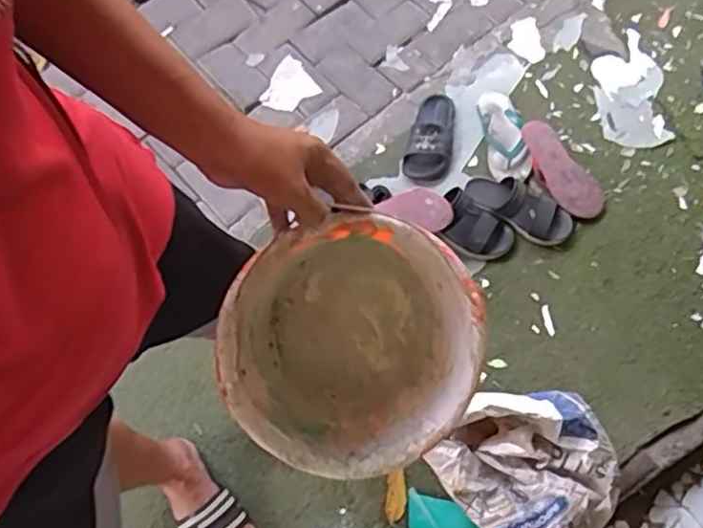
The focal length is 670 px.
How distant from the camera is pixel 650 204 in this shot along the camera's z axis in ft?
4.700

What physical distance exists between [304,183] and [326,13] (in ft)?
4.562

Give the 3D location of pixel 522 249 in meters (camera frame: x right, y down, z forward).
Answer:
(0.373, -0.032, 1.422)

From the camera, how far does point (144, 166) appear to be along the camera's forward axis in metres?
0.651

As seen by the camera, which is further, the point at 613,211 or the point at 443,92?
the point at 443,92

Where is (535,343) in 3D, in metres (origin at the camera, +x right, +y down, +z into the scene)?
(0.380, 0.165, 1.350)

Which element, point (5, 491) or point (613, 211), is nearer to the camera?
point (5, 491)

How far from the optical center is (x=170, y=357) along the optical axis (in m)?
1.442

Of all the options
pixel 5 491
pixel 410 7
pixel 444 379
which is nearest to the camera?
pixel 5 491

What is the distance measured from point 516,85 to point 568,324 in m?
0.613

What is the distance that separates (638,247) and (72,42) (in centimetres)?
122.8

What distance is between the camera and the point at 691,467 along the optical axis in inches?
51.71

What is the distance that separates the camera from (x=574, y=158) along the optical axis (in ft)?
4.854

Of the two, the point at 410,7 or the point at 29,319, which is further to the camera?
the point at 410,7

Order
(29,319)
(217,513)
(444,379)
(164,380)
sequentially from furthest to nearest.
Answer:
(164,380), (217,513), (444,379), (29,319)

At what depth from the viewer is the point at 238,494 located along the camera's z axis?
4.233 feet

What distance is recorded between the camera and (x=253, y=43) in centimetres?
184.4

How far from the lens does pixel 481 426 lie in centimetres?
101.5

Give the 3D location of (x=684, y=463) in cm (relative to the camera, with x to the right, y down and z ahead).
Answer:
(68.8, 41.3, 132.0)

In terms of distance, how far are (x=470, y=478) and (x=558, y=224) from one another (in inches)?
26.32

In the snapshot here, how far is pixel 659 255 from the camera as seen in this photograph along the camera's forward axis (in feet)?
4.555

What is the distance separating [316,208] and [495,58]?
1264 mm

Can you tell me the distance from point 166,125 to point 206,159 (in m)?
0.037
